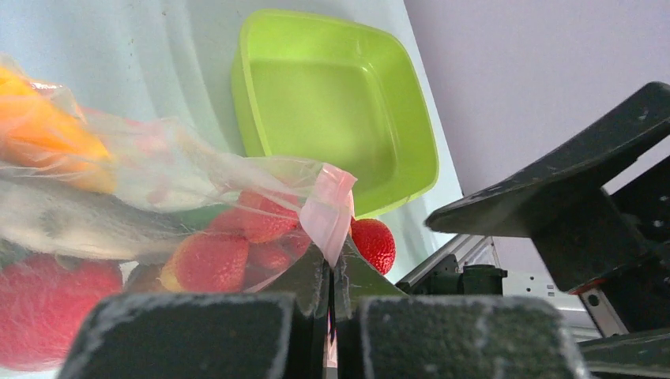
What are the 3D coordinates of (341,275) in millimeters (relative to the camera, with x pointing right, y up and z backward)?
(1, -23, -92)

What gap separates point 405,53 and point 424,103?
0.303ft

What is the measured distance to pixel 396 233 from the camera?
0.617 m

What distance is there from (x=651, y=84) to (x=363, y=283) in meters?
0.165

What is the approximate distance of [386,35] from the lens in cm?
56.1

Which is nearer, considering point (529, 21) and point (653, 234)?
point (653, 234)

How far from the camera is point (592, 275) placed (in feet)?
0.558

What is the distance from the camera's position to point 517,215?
18.3cm

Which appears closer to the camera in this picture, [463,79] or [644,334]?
[644,334]

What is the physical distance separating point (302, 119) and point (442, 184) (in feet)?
1.304

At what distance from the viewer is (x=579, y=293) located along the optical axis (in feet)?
0.593

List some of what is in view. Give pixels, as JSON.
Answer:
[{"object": "red tomato", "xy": [43, 312]}]

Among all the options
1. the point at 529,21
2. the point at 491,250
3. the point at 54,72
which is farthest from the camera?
the point at 491,250

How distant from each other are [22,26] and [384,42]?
46.2 centimetres

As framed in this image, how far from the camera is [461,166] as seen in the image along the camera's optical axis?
0.876 meters

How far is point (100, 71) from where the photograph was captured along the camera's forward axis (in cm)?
33.8

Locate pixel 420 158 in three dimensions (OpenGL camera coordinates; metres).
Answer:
(0.150, 0.057, -0.614)

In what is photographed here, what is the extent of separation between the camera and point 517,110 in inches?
29.83
